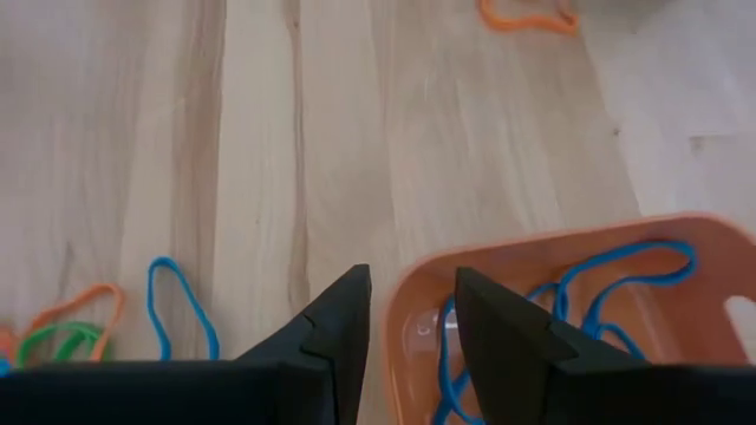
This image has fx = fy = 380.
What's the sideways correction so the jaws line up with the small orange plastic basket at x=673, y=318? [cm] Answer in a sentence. In the left-right direction, the small orange plastic basket at x=673, y=318 is displaced from the claw by 13.1 centimeters right.
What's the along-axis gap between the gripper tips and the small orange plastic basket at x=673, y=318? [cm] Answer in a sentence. Along the gripper's pointing direction, the small orange plastic basket at x=673, y=318 lies ahead of the fingertips by 5.9 centimeters.
